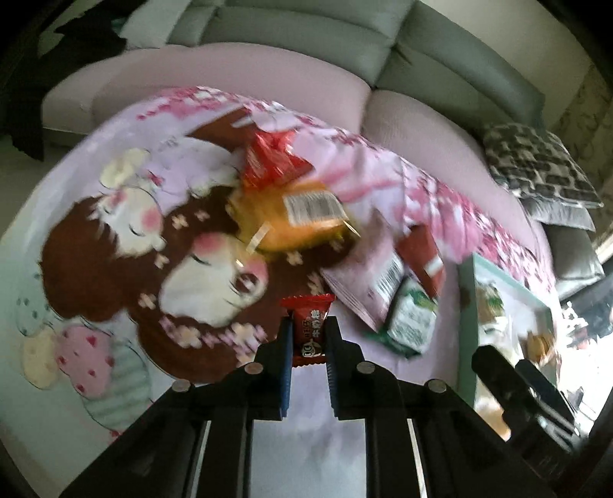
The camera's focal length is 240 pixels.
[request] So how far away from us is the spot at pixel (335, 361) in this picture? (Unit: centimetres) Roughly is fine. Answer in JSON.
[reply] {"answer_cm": 8}
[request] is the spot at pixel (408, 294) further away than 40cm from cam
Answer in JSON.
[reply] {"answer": false}
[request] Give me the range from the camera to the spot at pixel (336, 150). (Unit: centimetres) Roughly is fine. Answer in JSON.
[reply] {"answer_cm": 29}
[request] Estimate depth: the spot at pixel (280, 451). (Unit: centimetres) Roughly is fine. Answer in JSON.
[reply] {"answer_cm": 12}
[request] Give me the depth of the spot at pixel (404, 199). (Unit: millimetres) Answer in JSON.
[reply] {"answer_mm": 277}
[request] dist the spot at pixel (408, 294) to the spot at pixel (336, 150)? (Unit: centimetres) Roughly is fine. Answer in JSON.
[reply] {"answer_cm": 21}
